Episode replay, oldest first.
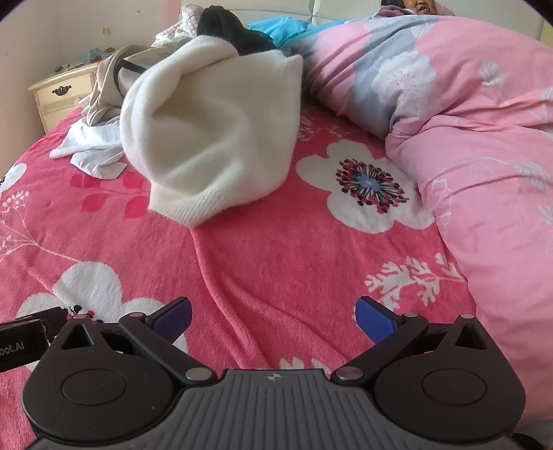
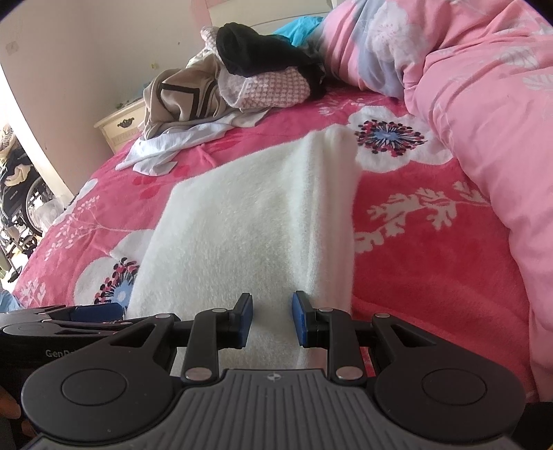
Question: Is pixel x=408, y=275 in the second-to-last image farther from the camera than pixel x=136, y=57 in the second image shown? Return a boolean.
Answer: False

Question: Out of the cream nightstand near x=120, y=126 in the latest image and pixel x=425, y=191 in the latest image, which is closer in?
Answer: Pixel x=425, y=191 in the latest image.

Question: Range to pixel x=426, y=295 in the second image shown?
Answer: Around 17.9cm.

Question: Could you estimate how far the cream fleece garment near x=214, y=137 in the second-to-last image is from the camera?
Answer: Around 30.8cm.

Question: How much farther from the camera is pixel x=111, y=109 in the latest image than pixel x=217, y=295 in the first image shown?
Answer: 113.7cm.

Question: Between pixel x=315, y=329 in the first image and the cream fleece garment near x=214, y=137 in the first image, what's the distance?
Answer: Around 25.4cm.

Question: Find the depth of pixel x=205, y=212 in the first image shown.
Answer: Around 28.7cm.

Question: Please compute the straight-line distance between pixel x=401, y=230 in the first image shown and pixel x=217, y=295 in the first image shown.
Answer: Around 25.4cm.

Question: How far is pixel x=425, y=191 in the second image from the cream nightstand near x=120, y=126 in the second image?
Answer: Around 154.7cm.

